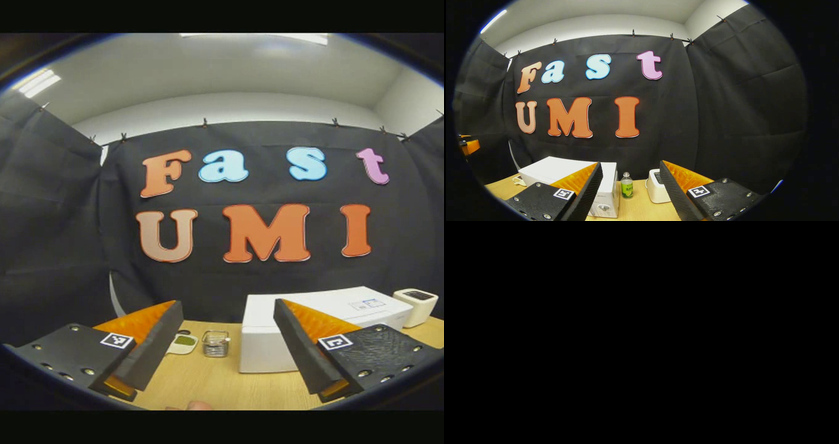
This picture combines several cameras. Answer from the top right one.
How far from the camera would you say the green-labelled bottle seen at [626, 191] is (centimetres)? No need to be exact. About 46 cm.
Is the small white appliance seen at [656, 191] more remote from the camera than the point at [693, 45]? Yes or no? No
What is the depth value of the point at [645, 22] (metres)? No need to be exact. That's 1.05 m.
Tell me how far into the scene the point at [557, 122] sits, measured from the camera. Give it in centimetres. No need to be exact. Its depth is about 69 cm.
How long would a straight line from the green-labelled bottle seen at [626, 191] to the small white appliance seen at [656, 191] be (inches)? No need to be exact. Somewhere around 6 in.
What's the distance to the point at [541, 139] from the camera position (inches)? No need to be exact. Its depth is about 26 in.
